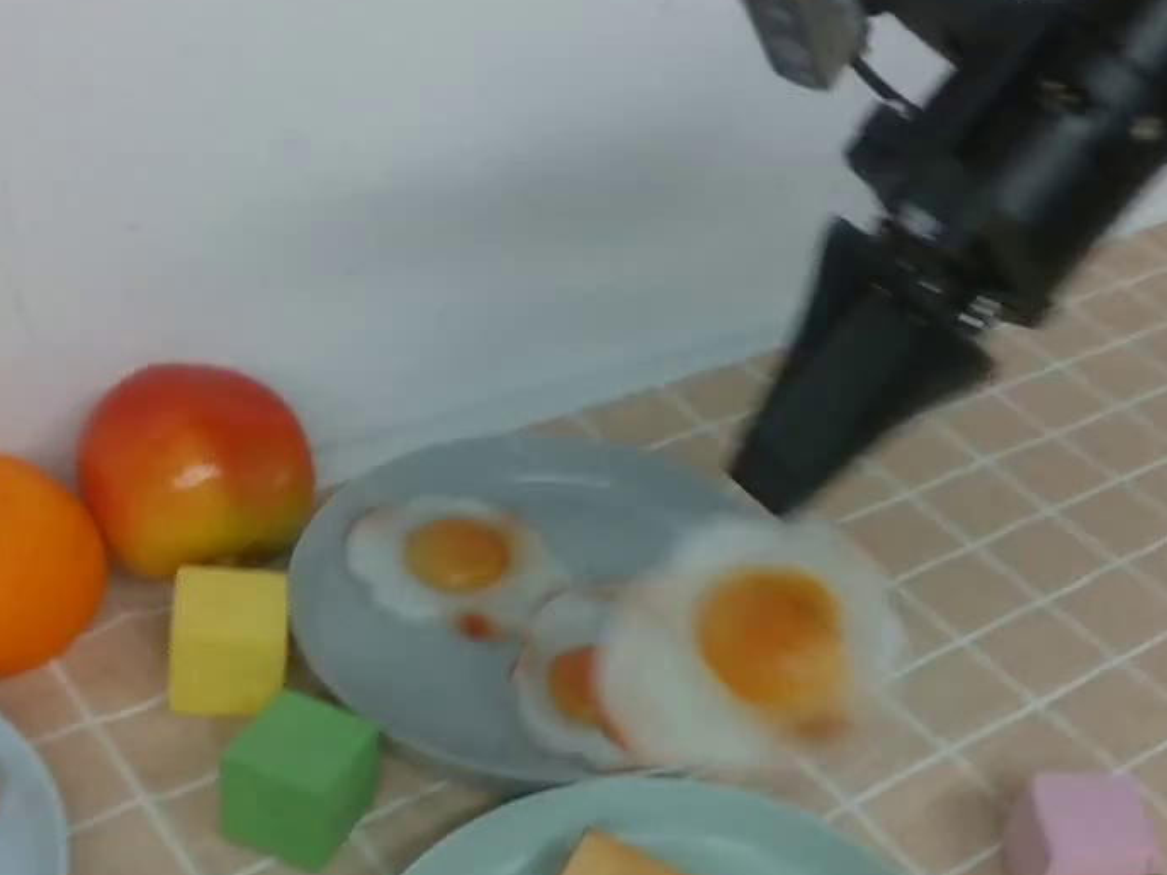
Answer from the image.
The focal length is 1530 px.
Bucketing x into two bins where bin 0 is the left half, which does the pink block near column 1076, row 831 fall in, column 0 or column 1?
column 1
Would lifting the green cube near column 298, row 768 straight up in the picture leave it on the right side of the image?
no
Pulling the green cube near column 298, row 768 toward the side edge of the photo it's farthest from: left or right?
right
